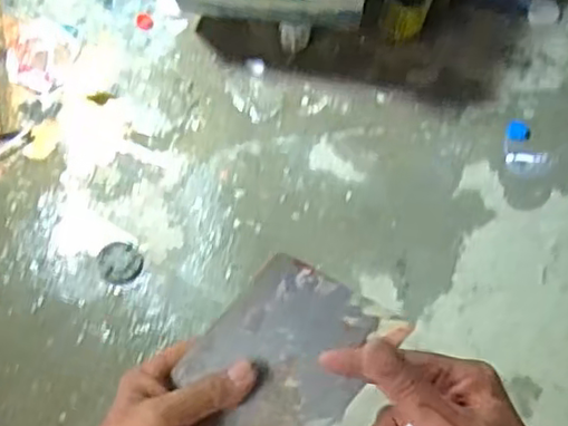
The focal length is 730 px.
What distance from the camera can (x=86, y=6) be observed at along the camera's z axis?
170.8 cm

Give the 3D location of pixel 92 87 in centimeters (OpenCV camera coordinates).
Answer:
(-43.2, -28.2, 163.3)

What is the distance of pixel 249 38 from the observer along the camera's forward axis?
167.2cm

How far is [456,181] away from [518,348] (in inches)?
14.98

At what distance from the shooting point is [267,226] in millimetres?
1532

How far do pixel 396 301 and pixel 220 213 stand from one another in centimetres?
40.9

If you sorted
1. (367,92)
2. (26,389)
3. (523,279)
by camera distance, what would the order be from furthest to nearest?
(367,92)
(523,279)
(26,389)

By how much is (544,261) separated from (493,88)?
437 mm

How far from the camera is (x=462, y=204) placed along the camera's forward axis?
5.200ft

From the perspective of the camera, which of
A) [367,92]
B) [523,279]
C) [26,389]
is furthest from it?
[367,92]

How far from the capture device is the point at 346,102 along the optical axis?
1.670 meters

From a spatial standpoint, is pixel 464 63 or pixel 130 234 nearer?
pixel 130 234

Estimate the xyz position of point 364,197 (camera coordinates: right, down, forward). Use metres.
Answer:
(0.172, -0.032, 1.571)

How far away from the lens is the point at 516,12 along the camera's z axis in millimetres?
1732

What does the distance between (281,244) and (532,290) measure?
528mm

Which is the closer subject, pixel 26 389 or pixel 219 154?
pixel 26 389

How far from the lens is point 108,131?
1595 millimetres

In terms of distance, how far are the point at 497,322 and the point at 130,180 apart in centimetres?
82.1

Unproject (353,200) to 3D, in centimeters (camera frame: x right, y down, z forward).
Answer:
(14.8, -2.7, 157.1)

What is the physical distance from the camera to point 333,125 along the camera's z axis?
1640 mm

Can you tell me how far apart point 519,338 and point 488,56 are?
676 mm

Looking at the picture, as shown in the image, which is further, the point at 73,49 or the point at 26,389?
the point at 73,49

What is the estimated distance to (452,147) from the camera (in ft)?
5.390
